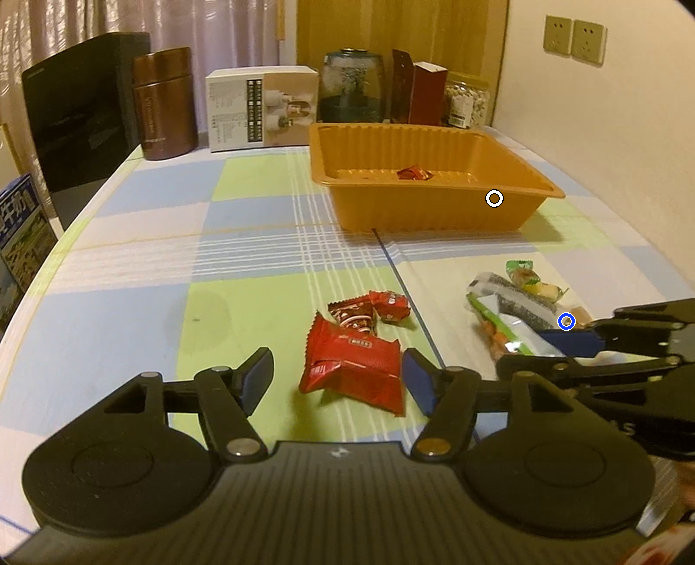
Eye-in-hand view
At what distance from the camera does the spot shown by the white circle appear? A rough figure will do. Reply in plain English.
288 mm, roughly.
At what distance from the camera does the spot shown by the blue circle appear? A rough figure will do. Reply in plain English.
About 213 mm from the camera.
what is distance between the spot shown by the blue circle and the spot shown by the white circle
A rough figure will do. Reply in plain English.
Straight line: 138 mm.
